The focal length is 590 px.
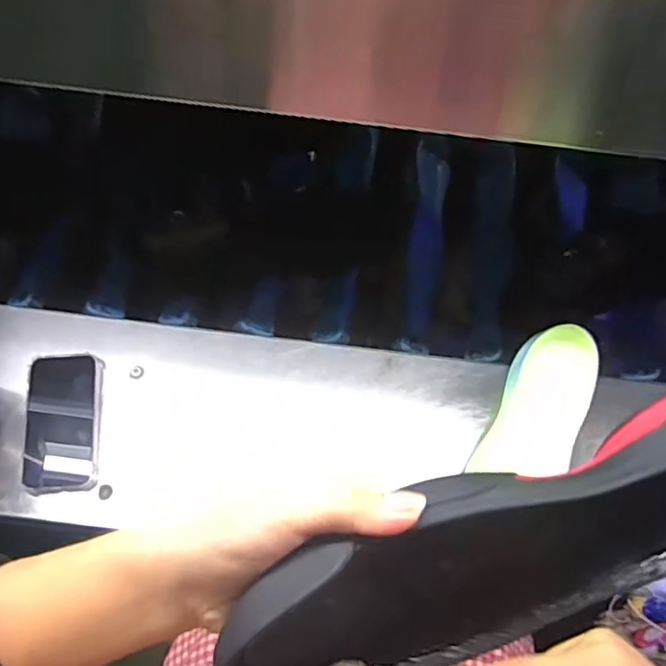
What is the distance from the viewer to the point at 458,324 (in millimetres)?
845

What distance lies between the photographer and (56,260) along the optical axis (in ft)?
2.815

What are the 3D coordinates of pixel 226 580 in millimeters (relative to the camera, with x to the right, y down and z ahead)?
(-44, 104, 227)

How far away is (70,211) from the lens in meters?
0.886

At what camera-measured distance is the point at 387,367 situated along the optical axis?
675mm

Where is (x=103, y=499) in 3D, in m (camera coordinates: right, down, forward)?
(-0.240, 0.181, 0.596)

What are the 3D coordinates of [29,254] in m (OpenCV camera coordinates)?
(-0.436, -0.097, 0.889)

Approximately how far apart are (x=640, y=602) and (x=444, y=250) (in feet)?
1.696

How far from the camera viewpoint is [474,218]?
0.858 metres

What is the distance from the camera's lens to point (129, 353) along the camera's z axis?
672 mm

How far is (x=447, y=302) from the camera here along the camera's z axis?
33.74 inches

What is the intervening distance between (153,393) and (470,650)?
1.554 feet

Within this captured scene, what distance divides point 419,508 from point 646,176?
32.73 inches

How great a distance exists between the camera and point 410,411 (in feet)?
2.165

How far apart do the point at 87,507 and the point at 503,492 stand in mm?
496

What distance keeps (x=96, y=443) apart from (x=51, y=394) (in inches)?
3.04

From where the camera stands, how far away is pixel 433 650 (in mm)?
284
